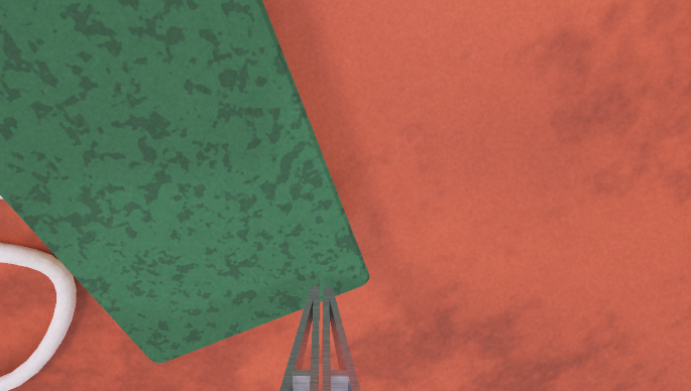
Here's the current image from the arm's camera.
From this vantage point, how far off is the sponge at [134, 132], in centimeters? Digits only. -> 9.1
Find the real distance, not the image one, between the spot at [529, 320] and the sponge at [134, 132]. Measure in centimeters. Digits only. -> 17.6
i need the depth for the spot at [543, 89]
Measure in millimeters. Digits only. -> 140
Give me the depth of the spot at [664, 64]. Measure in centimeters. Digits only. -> 14.5
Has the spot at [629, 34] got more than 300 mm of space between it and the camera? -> nope
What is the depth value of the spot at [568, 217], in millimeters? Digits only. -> 170
